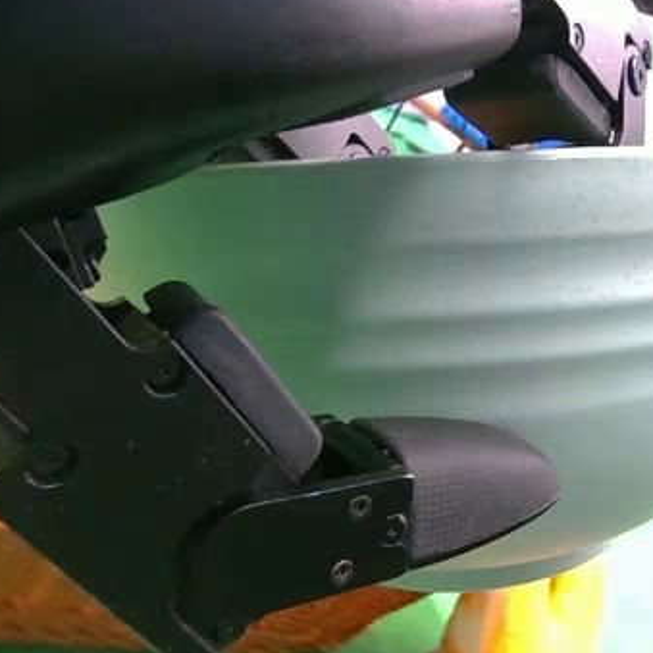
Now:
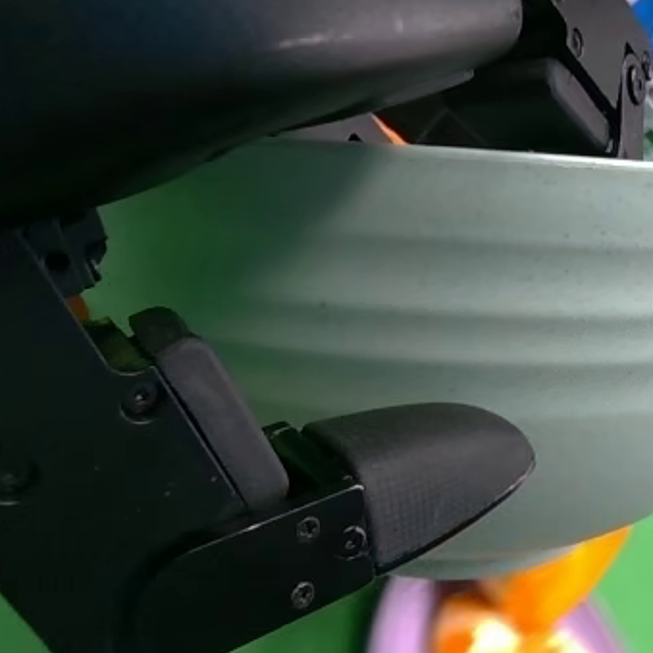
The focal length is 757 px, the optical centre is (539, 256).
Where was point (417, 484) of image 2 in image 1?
moved
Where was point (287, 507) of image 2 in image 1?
on the gripper
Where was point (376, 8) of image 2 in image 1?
moved
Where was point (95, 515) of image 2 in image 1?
on the gripper
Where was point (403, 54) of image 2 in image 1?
on the gripper
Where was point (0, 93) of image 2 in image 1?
on the gripper
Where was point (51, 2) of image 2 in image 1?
on the gripper
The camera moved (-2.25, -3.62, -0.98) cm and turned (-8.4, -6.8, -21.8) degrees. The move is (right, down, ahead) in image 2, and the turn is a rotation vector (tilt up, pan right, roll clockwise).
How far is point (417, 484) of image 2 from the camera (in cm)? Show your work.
Match in image 1: it moved, so can't triangulate
Depth: about 8.7 cm
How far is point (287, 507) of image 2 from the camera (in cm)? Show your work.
Match in image 1: it moves with the camera, so can't triangulate
Depth: about 7.7 cm
